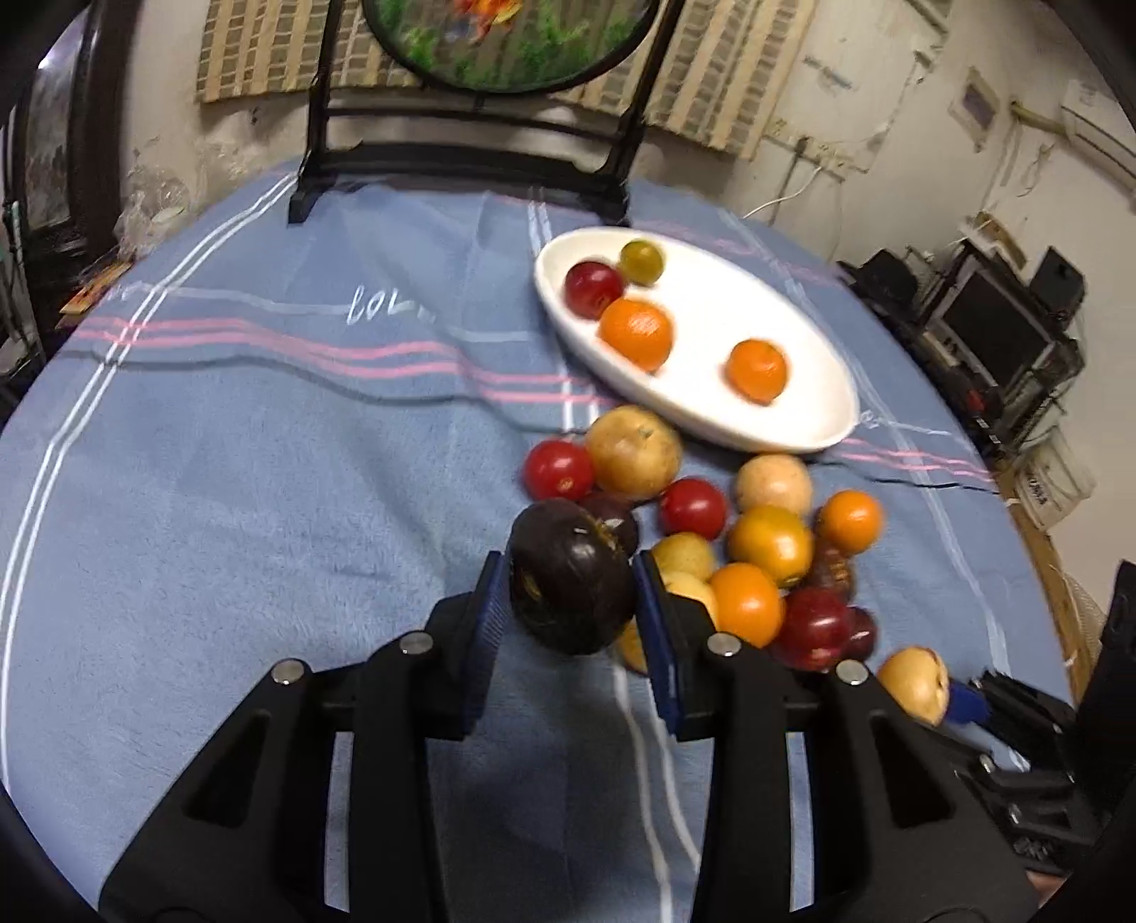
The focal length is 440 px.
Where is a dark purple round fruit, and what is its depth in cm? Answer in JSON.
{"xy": [613, 510], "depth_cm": 16.2}
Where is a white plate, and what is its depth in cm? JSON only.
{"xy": [716, 302], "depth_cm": 36.3}
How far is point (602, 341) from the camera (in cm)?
24.6
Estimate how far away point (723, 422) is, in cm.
20.5
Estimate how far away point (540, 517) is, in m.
0.111
